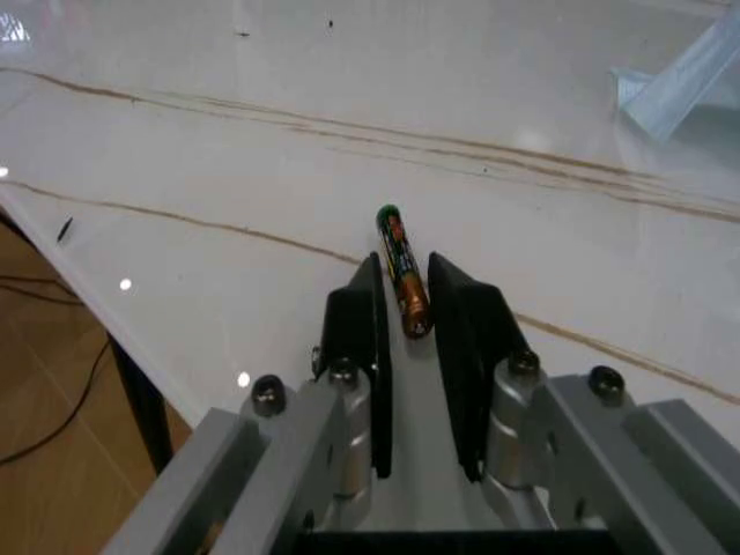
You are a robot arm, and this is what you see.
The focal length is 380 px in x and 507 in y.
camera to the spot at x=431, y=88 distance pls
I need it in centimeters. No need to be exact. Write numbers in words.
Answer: Twenty-one centimetres.
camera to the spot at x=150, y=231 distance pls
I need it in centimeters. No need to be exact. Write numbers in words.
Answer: Fourteen centimetres.
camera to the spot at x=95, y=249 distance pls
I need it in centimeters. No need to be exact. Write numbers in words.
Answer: Fourteen centimetres.
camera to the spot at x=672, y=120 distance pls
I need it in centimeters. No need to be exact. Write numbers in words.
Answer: Eighteen centimetres.
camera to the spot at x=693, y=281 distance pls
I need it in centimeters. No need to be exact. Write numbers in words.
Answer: Thirteen centimetres.
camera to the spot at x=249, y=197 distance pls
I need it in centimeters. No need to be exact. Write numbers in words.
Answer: Fifteen centimetres.
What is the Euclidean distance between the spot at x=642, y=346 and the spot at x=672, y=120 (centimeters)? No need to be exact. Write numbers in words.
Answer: Thirteen centimetres.
